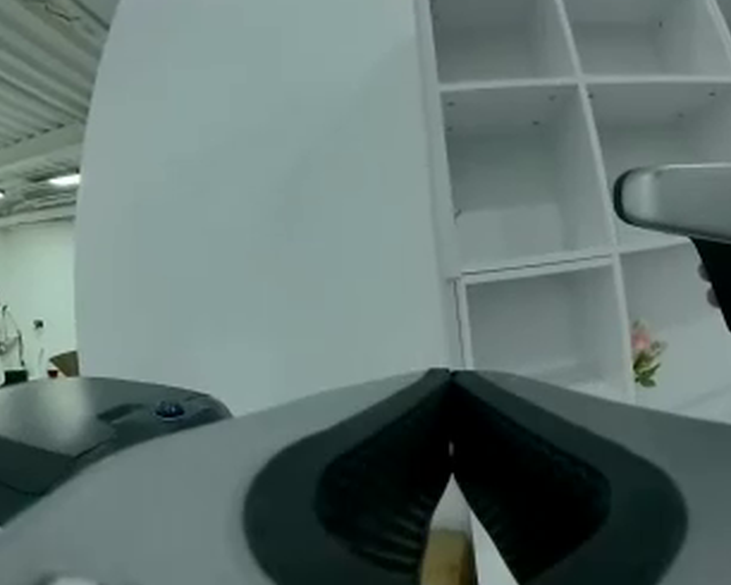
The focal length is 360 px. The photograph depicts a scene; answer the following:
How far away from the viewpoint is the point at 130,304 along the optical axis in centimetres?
99.1

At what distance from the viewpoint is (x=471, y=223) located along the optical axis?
75.4 centimetres

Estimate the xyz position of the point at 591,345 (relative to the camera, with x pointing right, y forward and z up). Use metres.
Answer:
(0.446, 0.652, -0.127)

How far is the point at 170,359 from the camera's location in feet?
3.18

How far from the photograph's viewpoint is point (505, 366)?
30.35 inches

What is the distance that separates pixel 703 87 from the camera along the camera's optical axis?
17.52 inches

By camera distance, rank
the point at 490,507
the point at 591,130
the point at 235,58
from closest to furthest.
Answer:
1. the point at 490,507
2. the point at 591,130
3. the point at 235,58

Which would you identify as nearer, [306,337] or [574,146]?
[574,146]

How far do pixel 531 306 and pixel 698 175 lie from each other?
27.53 inches

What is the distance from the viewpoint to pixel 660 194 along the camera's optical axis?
4.17 inches

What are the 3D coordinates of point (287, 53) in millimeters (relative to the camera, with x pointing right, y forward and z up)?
(-238, 846, 630)

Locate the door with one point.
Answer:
(426,72)

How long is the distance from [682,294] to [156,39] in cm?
170.6

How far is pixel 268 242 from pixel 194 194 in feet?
0.86

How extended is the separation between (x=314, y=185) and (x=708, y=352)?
1074mm

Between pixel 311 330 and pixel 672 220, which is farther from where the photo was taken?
pixel 311 330

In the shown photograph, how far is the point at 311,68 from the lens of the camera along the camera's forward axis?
835 millimetres

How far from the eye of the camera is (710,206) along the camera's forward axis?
0.09 metres
